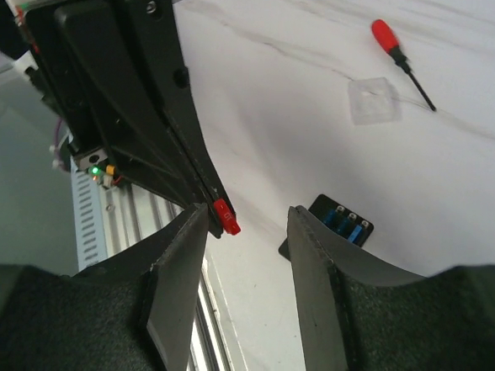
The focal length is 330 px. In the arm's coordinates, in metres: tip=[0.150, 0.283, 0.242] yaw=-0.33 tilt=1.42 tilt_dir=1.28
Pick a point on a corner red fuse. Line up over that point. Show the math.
Corner red fuse: pixel (227, 219)
Spot straight below the gripper: (294, 299)
Error right in the image ~ -0.011 m
Error up in the image ~ 0.006 m
Image right, in the arm's axes = (cos(yaw), sin(yaw)) = (cos(-0.33), sin(-0.33)) = (0.946, -0.324)
Image up, in the arm's axes = (-sin(yaw), cos(yaw)) = (0.324, 0.946)
Move = error right * image right + error up * image up = -0.011 * (0.946, -0.324) + 0.006 * (0.324, 0.946) = (-0.008, 0.009) m
New position = tip + move = (0.150, 0.283) + (-0.008, 0.009) = (0.142, 0.292) m
Length of the move = sqrt((-0.008)**2 + 0.009**2) = 0.012 m
Lined up before moving (within 0.02 m)? 0.012 < 0.02, so yes
